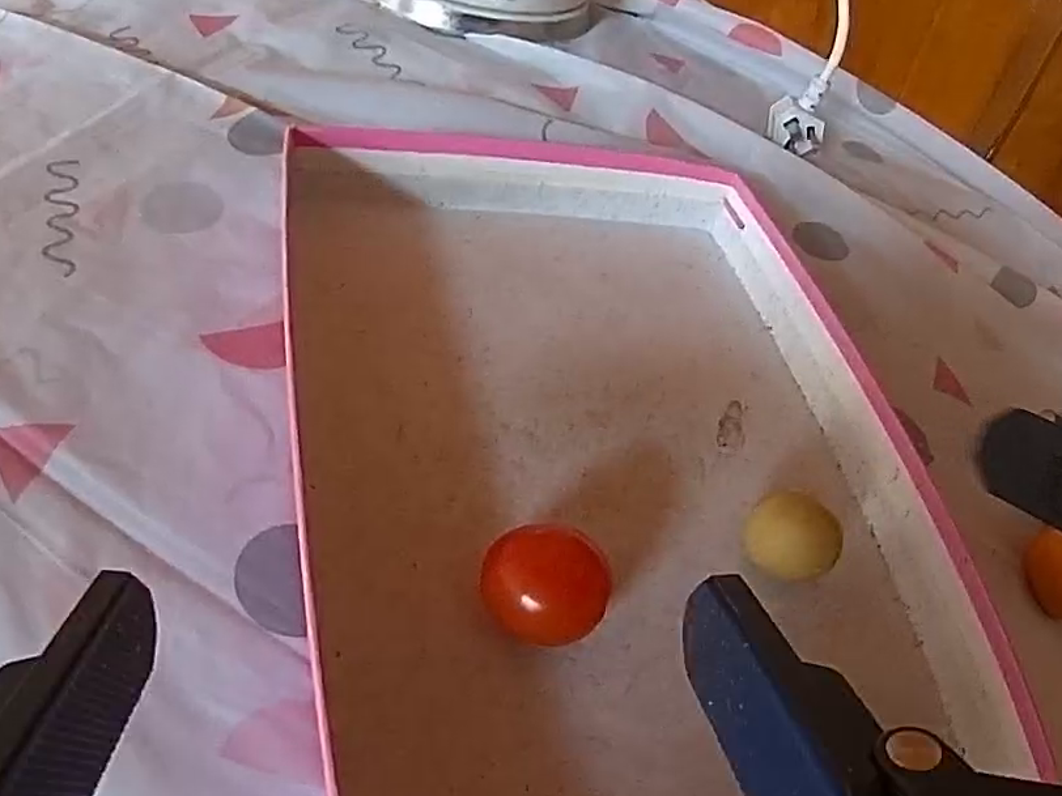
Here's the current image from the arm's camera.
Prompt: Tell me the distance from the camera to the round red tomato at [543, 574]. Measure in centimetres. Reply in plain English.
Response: 17 centimeters or so.

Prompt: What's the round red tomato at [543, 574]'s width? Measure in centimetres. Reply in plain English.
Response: About 3 centimeters.

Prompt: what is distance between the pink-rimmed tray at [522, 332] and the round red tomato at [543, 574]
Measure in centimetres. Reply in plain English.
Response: Just about 10 centimeters.

